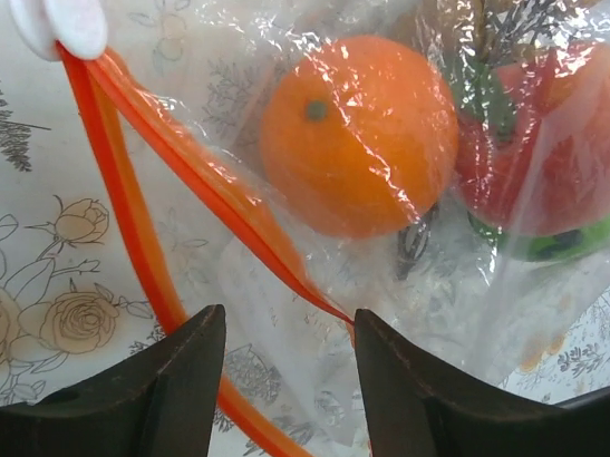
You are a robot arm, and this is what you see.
Is it true or false that the red-orange zip strip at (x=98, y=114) lies on the side of the orange fruit at (x=359, y=136) opposite the left?
False.
Would a rightward swipe starting at the orange fruit at (x=359, y=136), as seen by the camera, head toward the red-orange zip strip?
No.
Suppose the orange fruit at (x=359, y=136) were placed in the red-orange zip strip's spot. Would it appear larger in the camera image than it does now?
Yes.
To bring the camera into contact with one of the orange fruit at (x=359, y=136) or the red-orange zip strip, which needs more travel?
The orange fruit.
